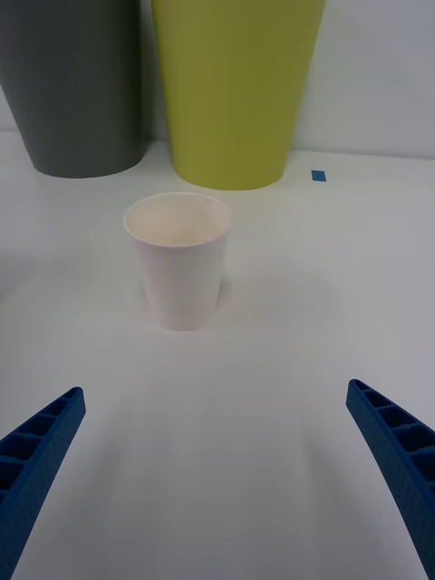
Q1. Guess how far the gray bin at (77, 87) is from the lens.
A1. 392 mm.

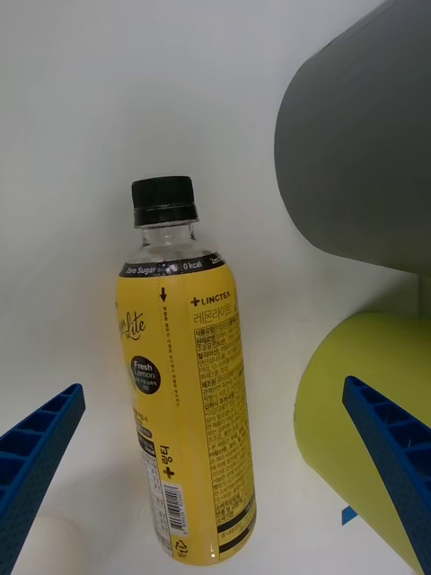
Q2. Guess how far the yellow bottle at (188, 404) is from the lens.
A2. 167 mm.

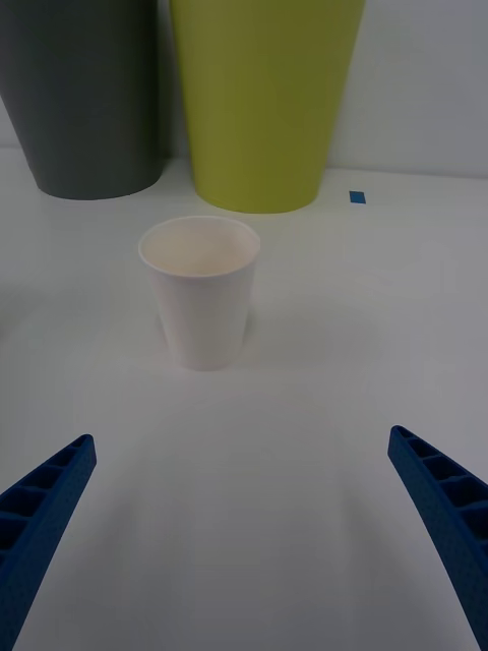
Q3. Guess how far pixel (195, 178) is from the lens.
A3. 480 mm.

